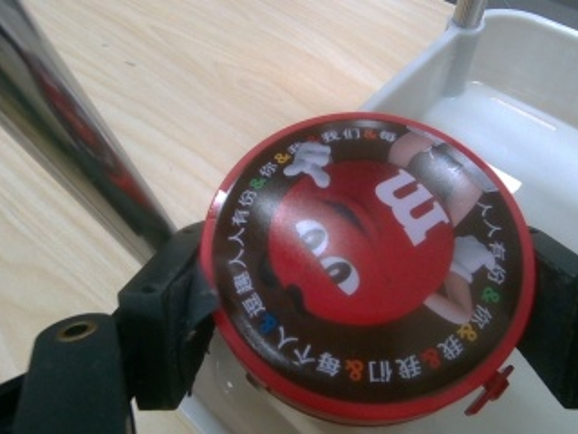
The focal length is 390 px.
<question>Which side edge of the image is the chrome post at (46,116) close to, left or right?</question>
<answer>Left</answer>
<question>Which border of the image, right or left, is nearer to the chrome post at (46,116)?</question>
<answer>Left</answer>
